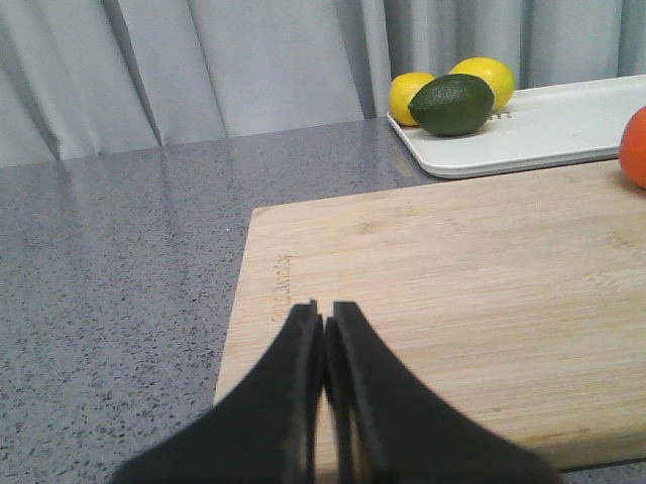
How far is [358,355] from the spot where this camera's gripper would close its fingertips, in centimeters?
3.2

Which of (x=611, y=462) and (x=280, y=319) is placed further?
(x=280, y=319)

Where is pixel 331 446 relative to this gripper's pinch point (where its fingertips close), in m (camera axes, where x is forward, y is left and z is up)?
(0.047, -0.003, -0.040)

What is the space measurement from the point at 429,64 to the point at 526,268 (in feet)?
1.522

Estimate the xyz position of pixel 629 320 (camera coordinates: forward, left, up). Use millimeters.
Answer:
(209, -127, -41)

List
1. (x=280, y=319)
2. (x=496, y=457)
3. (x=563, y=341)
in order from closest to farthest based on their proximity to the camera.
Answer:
(x=496, y=457)
(x=563, y=341)
(x=280, y=319)

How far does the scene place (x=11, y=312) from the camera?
31.2 centimetres

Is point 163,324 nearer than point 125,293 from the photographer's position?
Yes

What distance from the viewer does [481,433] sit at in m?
0.063

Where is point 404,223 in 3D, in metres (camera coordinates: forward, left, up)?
(0.320, -0.052, -0.001)

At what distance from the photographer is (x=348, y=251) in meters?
0.293

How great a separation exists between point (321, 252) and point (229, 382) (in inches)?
4.35

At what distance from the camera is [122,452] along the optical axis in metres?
0.198

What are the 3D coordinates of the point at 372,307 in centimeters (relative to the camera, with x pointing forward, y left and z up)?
(23.8, -2.4, -4.1)

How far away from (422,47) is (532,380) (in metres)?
0.544

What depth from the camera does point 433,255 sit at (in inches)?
10.89

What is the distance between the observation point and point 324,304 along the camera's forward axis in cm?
24.6

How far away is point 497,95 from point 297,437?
1.837 feet

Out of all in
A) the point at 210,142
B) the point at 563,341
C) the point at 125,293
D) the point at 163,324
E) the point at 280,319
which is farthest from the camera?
the point at 210,142

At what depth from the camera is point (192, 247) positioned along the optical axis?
14.29 inches

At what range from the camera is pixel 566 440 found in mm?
161

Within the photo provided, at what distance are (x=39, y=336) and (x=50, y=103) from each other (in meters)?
0.431

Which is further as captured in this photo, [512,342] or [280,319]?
[280,319]

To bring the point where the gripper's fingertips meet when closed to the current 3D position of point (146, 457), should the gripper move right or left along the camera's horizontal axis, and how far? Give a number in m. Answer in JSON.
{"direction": "left", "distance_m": 0.020}

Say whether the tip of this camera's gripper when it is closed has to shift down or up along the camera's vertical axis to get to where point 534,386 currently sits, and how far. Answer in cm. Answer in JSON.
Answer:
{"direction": "down", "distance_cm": 2.7}

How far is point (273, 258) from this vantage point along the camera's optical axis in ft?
0.971

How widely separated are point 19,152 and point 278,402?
69.7 centimetres
